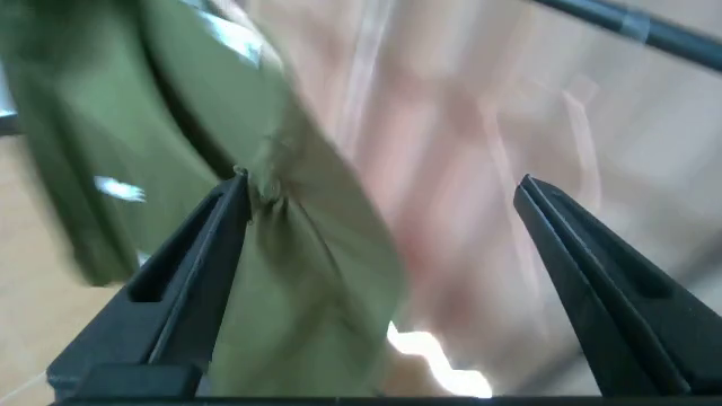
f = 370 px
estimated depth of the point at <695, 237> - 56 centimetres
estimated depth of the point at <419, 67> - 69 centimetres
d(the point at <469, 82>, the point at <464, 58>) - 4 centimetres
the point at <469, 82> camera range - 65 centimetres
